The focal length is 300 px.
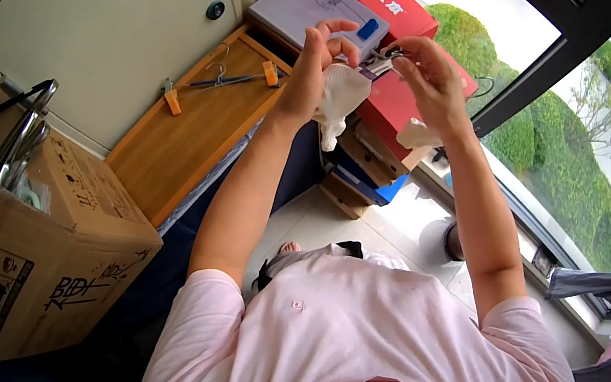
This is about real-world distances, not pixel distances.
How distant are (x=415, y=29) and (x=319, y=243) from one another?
979 millimetres

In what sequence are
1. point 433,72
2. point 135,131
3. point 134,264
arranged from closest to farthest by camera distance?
point 433,72 < point 134,264 < point 135,131

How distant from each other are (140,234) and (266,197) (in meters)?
0.28

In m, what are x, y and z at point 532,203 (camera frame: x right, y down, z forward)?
(1.121, 0.112, 1.169)

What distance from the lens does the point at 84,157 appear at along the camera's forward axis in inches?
17.63

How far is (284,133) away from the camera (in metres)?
0.32

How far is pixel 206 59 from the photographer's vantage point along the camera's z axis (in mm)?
616

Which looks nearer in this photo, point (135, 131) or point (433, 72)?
point (433, 72)

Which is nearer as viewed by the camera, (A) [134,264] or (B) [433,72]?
(B) [433,72]

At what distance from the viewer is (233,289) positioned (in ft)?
0.98

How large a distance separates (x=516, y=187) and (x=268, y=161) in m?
1.38

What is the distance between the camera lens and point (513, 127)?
3.78 metres

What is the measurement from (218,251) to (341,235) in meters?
1.05

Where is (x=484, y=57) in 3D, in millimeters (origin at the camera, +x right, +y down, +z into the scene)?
(2442, -1711, 3184)

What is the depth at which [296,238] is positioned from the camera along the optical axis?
1.34 meters

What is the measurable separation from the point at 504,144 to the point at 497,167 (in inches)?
135.10

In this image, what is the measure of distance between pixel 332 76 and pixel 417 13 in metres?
0.58

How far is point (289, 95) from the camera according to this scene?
0.974 feet

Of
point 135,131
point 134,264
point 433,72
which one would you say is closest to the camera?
point 433,72

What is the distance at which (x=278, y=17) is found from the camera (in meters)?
0.60

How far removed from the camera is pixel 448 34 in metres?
3.07

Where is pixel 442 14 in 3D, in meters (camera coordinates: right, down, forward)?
(1.863, -2.304, 3.155)
